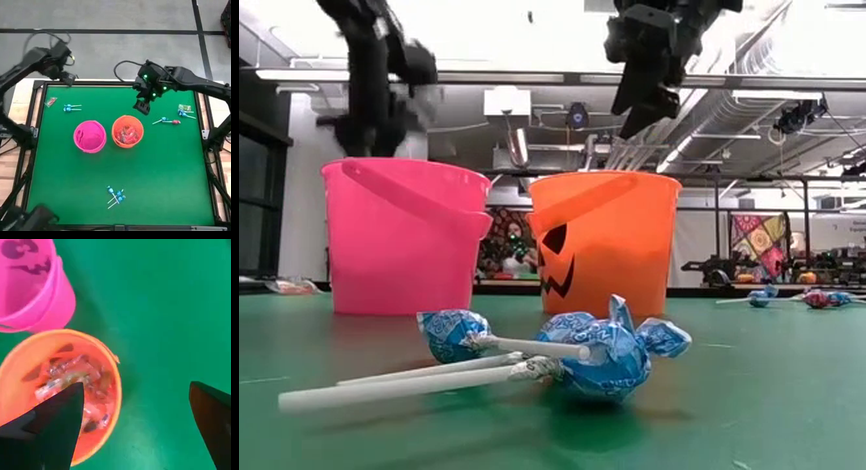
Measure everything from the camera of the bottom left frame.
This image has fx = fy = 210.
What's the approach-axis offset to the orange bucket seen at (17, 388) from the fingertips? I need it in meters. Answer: 0.135 m in the pointing direction.
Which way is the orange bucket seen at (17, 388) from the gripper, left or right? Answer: Confirmed: left.
